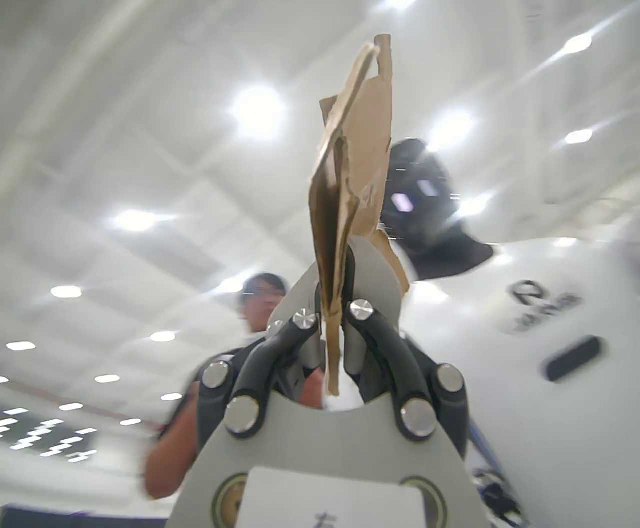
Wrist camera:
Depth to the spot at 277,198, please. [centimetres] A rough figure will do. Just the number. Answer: 372
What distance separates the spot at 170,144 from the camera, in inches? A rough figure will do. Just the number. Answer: 125
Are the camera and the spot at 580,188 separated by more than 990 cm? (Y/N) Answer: N
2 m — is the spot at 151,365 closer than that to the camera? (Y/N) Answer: N
